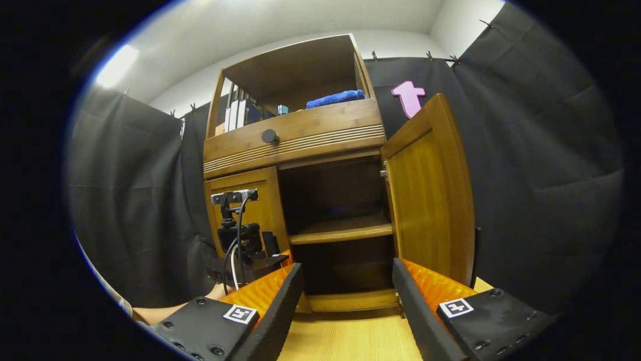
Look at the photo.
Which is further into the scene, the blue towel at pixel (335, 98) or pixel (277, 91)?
pixel (277, 91)

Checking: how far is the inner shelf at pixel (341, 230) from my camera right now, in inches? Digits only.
19.4

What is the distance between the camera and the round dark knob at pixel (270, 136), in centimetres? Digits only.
43.3

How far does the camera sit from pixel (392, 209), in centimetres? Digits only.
39.6

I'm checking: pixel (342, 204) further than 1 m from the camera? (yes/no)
No.

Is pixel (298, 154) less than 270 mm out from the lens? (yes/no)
No.

